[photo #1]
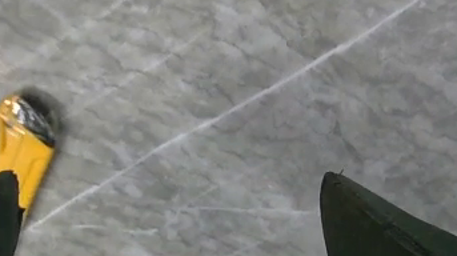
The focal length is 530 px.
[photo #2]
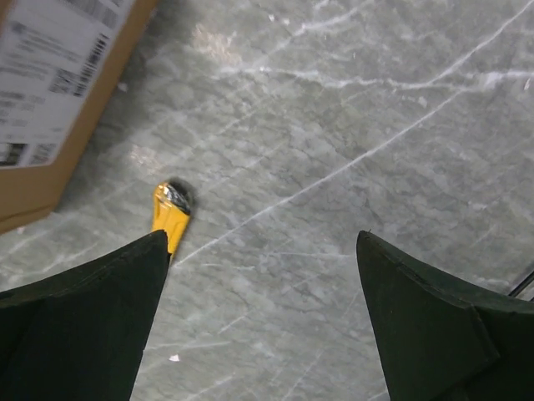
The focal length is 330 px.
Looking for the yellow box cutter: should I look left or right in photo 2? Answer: left
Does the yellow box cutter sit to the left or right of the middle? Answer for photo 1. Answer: left
